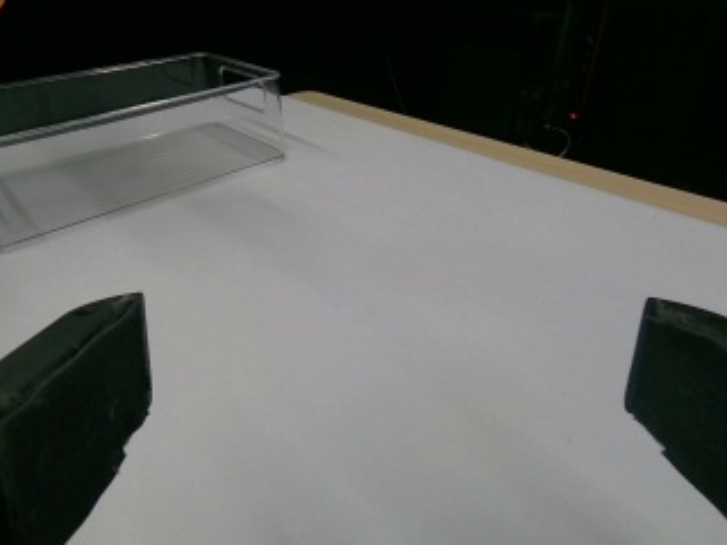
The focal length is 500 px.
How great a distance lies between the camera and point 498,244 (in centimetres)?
34.0

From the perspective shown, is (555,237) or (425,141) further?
(425,141)

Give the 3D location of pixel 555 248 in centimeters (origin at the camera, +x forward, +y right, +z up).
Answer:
(33.3, 12.7, 1.6)

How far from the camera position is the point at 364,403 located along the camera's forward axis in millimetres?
226

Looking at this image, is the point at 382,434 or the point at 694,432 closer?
the point at 694,432

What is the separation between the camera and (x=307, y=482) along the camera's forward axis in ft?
0.630

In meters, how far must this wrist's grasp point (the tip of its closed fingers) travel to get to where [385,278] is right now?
0.195

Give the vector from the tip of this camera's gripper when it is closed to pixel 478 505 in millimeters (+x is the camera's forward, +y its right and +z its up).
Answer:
(72, 40, -80)

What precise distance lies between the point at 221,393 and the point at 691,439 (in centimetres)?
19.3

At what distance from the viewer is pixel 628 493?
0.189 metres

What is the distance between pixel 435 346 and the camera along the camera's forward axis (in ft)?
0.842

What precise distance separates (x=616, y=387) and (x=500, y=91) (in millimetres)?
1167

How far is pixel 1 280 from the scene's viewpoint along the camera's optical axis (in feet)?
1.017

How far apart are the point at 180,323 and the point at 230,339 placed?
0.034 metres

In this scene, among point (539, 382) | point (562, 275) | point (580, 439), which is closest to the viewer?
point (580, 439)

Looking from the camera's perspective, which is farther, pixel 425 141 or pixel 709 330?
pixel 425 141

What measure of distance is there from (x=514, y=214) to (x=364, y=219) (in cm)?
11.2

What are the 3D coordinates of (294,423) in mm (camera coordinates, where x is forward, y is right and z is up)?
(216, -31, -66)

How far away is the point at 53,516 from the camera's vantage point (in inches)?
2.35

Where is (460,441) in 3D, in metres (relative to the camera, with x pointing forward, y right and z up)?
(0.208, 0.040, -0.071)

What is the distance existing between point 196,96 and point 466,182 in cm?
23.1

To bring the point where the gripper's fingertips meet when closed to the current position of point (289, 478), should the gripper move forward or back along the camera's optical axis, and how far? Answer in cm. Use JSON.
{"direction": "forward", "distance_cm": 8.1}

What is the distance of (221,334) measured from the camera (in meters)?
0.264

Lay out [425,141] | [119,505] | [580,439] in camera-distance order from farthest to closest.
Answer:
[425,141], [580,439], [119,505]

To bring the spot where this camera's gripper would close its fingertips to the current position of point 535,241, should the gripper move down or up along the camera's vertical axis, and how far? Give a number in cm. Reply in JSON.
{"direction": "up", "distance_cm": 2.7}

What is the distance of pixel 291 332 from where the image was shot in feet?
0.873

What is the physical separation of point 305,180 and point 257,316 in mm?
189
